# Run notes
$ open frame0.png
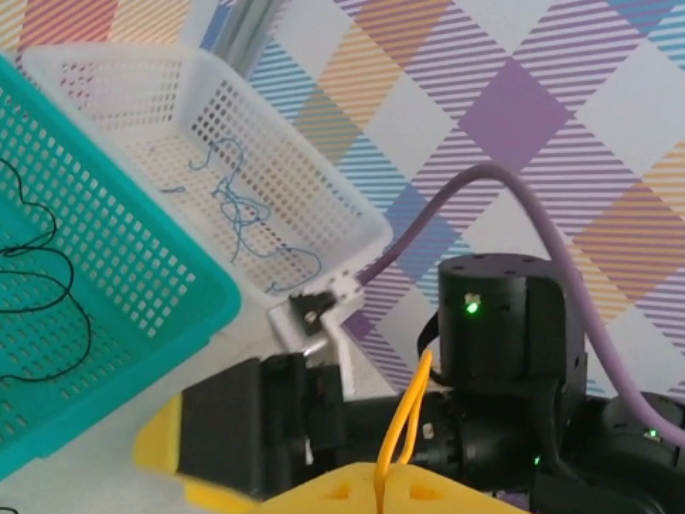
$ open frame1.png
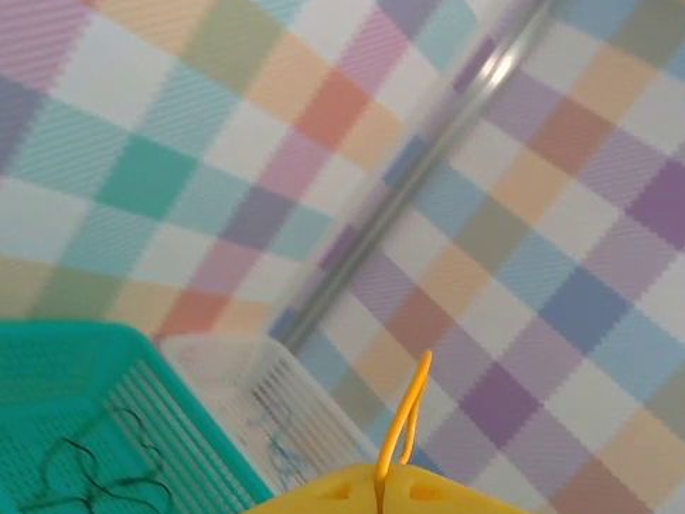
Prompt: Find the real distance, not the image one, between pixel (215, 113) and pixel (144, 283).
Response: It's about 9.4 in.

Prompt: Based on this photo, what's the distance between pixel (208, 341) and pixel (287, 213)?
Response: approx 8.8 in

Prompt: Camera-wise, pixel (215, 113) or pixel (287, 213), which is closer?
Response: pixel (215, 113)

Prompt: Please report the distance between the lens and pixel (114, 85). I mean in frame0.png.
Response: Looks like 25.1 in.

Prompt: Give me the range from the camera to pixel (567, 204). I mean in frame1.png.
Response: About 29.9 in from the camera.

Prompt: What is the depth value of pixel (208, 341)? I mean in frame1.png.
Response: About 32.4 in from the camera.

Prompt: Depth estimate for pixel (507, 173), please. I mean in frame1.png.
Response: The depth is 32.3 in.

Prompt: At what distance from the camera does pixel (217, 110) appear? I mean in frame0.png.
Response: Pixel (217, 110) sits about 28.8 in away.

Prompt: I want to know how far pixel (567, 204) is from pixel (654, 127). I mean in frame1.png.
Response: That's roughly 5.7 in.

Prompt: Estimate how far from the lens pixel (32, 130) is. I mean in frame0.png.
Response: Pixel (32, 130) sits about 19.6 in away.

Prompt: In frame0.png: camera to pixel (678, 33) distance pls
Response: 18.6 in or so.

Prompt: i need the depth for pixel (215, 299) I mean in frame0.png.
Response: Roughly 18.1 in from the viewpoint.

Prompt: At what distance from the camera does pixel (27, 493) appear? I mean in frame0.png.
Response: 14.9 in from the camera.

